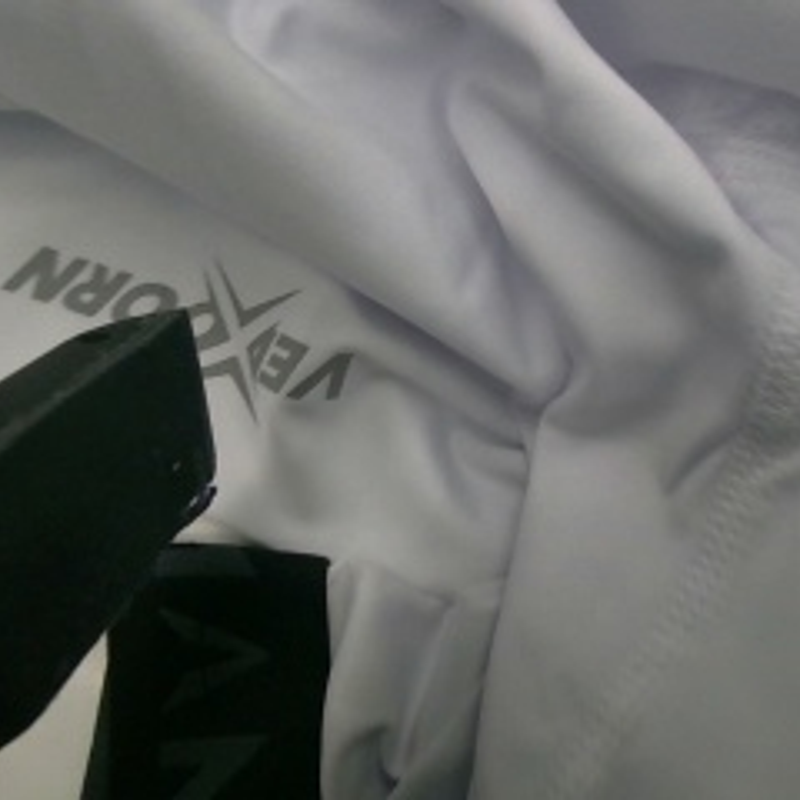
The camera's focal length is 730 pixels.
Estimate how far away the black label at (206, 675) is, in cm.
11.6
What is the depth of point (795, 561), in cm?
7.4
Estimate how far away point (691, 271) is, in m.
0.09
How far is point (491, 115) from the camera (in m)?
0.10
